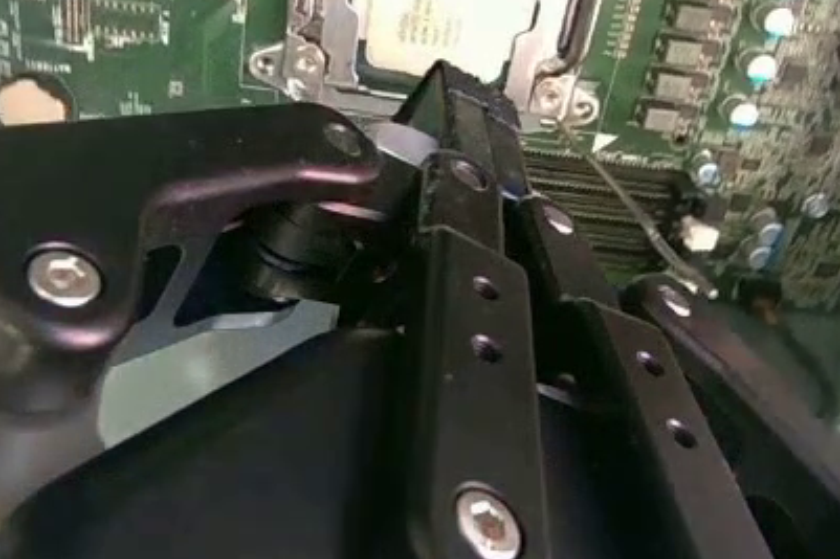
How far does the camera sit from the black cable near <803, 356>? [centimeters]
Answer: 25.7cm
